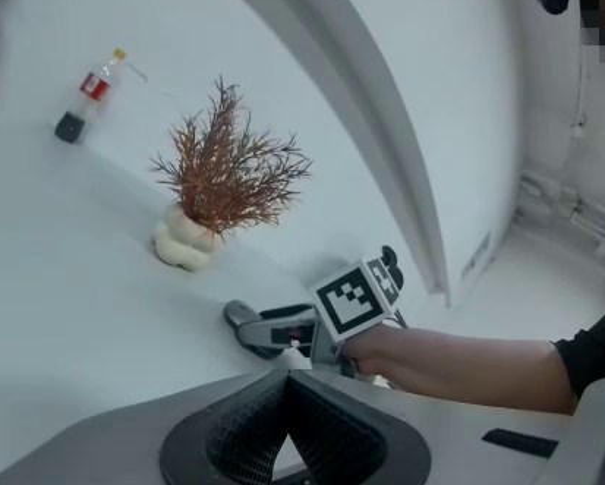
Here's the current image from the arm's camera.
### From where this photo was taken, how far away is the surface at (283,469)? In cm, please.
13.1 cm

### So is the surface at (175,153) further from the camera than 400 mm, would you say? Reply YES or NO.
YES

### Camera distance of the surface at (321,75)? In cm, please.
64.5 cm

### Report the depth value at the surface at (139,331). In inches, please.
6.4 in

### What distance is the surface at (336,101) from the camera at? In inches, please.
28.2 in

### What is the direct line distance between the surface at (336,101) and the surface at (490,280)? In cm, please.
294.2 cm

